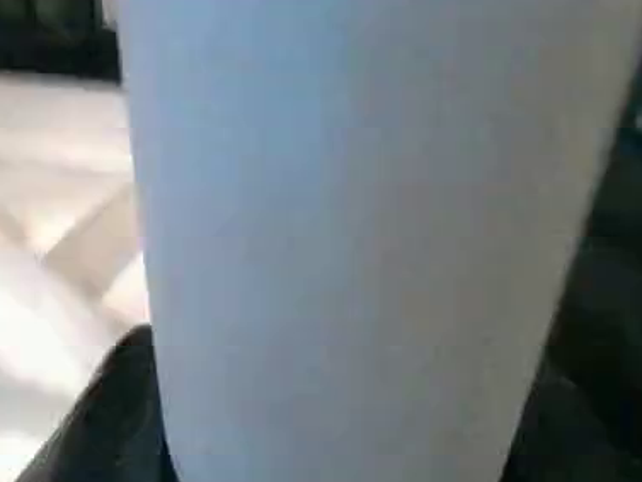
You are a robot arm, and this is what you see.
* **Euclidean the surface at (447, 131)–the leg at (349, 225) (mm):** 10
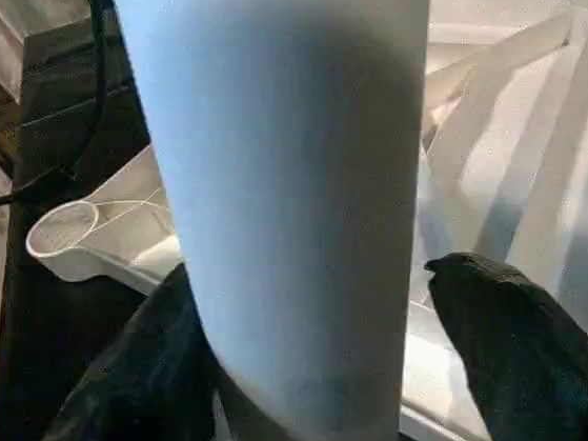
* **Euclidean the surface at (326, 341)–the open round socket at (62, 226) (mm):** 273
